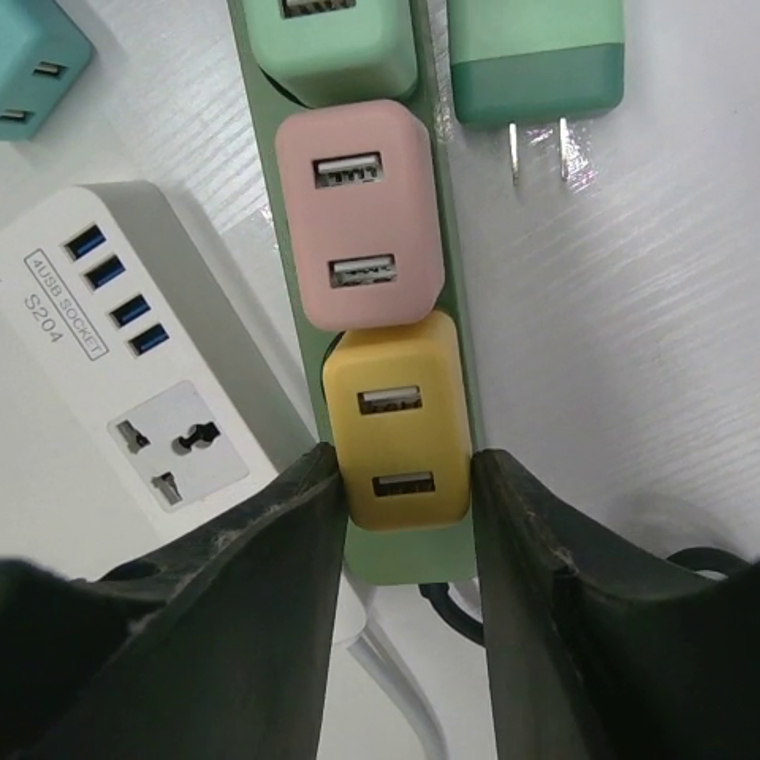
Question: If the camera may only move in a straight line, which of the white power strip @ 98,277 or the green adapter @ 331,51 is the shorter trip to bump?
Answer: the green adapter

Question: If this photo were flipped horizontally, would the white power strip appear on the left or right side of the gripper?
Answer: right

Question: If the white power strip's image x-coordinate (increasing rightward) were mistakenly reported using the larger pink adapter @ 355,162's, would the value be too small or too large?
Answer: too large

Question: If you cut the photo vertically between the larger pink adapter @ 355,162 and the green plug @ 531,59, would the green plug be on the right-hand piece?
Answer: yes

Question: In the OpenGL convention, where the camera looks down the negative z axis, which object has a z value nearer to zero, the green adapter @ 331,51 or the white power strip?
Answer: the green adapter

Question: Consider two statements: the green plug is to the right of the green adapter @ 331,51, and the green plug is to the left of the green adapter @ 331,51. Which statement holds, the first claim or the second claim?
Answer: the first claim

